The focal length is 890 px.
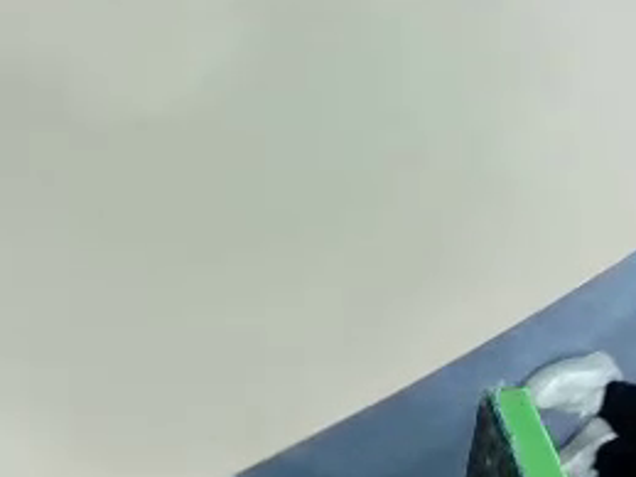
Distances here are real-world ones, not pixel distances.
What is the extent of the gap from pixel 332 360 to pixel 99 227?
136 mm

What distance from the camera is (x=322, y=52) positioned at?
0.320 m

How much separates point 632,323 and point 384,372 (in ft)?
5.895

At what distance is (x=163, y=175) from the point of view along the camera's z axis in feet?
1.033

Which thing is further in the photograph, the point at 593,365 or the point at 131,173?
the point at 593,365

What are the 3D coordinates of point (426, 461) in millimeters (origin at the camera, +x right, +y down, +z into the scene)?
(244, 495, 1929)

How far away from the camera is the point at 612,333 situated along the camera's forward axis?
6.669 feet

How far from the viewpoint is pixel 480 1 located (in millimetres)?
341

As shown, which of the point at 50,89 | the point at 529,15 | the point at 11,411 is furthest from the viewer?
the point at 529,15

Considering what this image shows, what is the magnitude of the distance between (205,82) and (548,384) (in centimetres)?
176.9

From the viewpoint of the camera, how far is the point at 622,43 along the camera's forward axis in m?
0.391

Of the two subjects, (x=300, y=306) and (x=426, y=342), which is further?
(x=426, y=342)

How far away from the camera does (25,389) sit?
33.3cm

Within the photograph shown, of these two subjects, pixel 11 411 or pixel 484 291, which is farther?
pixel 484 291

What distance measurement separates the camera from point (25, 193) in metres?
0.292

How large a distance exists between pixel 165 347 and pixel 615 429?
1751 mm

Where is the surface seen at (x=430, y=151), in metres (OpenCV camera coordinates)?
(0.047, -0.036, 0.367)

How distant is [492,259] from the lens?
41.7 cm

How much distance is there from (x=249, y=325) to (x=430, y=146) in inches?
4.16

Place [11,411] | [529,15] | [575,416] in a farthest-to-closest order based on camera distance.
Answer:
[575,416]
[529,15]
[11,411]

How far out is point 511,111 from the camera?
0.377m

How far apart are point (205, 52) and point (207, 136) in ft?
0.104

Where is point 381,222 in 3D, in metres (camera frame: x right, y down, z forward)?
(0.027, -0.006, 0.373)
